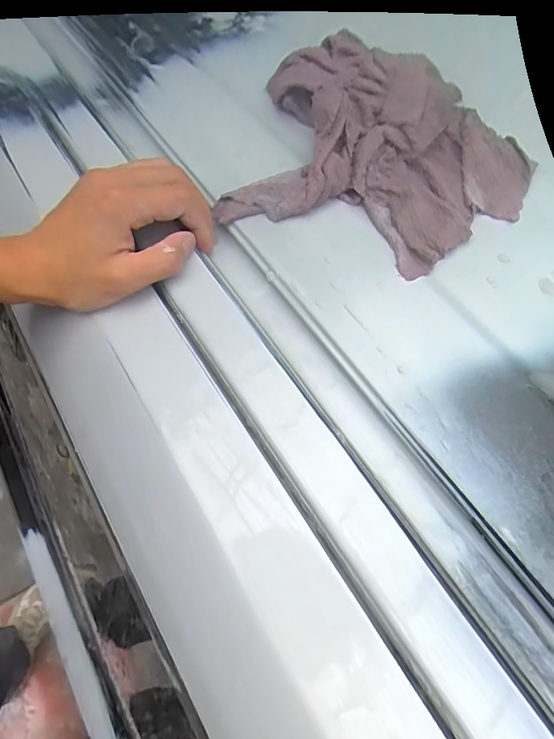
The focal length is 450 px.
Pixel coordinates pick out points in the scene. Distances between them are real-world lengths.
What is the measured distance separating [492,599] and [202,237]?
274 millimetres

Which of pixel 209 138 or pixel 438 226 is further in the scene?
pixel 209 138

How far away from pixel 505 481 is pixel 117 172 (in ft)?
0.91

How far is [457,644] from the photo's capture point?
19.9 centimetres

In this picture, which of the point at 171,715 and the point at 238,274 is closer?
the point at 238,274

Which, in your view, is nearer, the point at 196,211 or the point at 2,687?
the point at 196,211

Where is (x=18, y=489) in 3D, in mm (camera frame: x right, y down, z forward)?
(-450, 209, 792)

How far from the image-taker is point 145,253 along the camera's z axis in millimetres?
277

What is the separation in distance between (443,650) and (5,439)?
858 millimetres

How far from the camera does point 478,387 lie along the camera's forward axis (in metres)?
0.25

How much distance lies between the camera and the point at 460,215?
298 millimetres

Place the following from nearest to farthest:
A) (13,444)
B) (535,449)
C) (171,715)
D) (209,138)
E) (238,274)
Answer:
(535,449) < (238,274) < (209,138) < (171,715) < (13,444)

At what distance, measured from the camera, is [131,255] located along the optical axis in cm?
27.4

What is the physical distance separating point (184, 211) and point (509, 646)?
0.30m

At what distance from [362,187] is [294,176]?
0.156ft

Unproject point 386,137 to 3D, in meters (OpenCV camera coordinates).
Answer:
(0.075, -0.159, 0.310)

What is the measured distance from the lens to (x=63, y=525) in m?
0.69

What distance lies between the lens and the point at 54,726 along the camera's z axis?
102.4 centimetres

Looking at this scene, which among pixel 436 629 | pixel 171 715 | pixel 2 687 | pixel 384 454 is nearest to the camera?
pixel 436 629

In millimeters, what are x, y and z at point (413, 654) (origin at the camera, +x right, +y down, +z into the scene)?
(60, 126, 201)

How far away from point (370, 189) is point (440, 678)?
28.1cm

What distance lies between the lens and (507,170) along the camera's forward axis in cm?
31.2

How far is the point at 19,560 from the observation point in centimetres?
198.2
